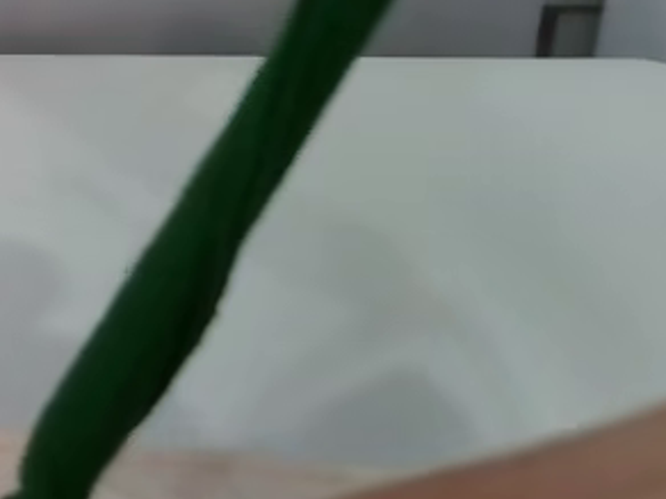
In camera coordinates, the point at 639,46 has a depth of 34 in.
The direct distance between the point at 441,110 and the point at 372,450 works out to 11 in.
In camera coordinates, the point at 628,283 has a depth of 23 in.
From the viewpoint of this photo, the point at 313,331 is 21 in away.
The distance from the camera to the point at 23,197 is 24 in.
